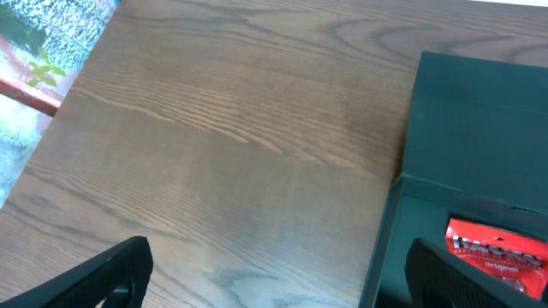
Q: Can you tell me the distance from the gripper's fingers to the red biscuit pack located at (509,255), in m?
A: 0.377 m
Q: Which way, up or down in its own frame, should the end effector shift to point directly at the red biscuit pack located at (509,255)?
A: down
